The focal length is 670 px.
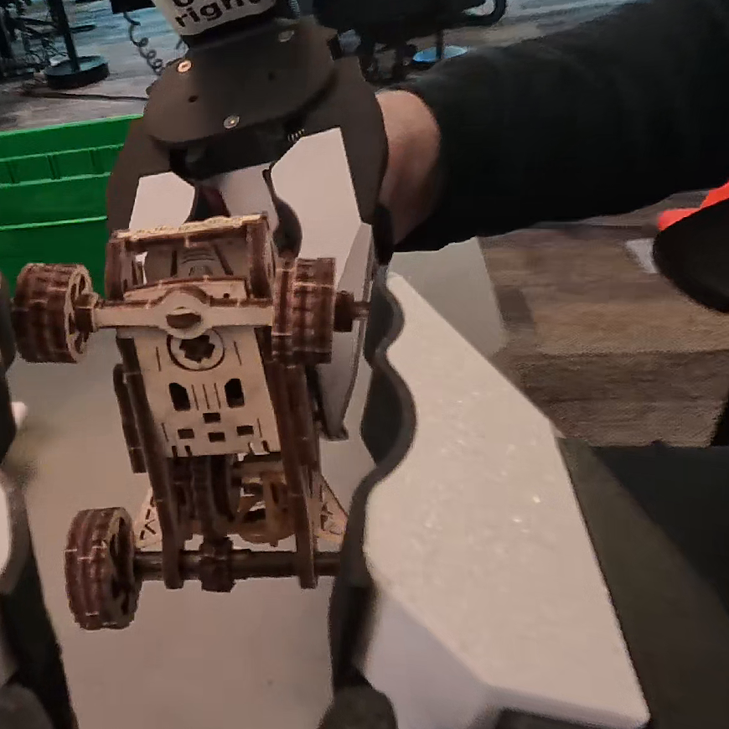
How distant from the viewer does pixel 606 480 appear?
0.094 m

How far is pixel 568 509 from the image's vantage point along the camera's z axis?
8.8cm

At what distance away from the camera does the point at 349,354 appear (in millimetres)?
194

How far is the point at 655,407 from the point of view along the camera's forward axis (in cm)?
141.9

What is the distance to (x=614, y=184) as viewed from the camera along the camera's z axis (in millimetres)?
374

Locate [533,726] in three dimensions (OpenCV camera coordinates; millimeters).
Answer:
(13, 31, 65)

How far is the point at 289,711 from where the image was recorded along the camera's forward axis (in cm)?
28.7

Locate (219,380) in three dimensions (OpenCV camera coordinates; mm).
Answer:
(-34, 3, 149)

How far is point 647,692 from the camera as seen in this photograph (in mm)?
70

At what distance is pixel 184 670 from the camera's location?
0.298 metres

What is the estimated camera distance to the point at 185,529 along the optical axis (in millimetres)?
172
